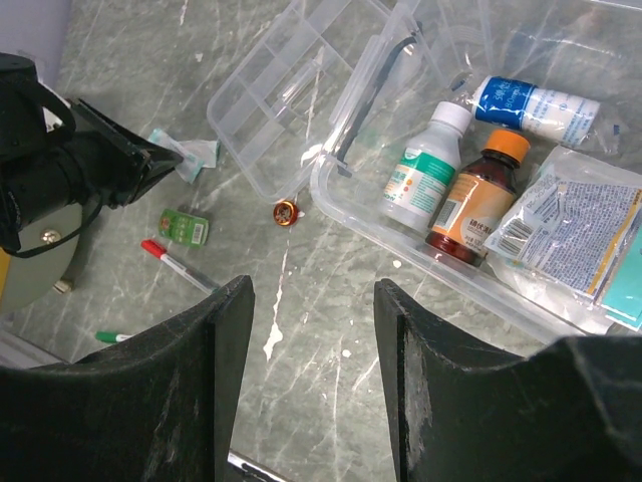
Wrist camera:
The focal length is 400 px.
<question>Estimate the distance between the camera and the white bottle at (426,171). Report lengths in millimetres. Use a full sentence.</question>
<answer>The range from the camera to the white bottle at (426,171) is 298mm.</answer>
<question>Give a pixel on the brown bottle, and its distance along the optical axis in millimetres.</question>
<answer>(471,201), 280mm</answer>
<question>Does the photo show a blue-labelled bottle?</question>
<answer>Yep.</answer>
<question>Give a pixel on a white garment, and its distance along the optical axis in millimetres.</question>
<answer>I can't find the white garment in this picture.</answer>
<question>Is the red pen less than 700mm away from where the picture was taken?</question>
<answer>Yep.</answer>
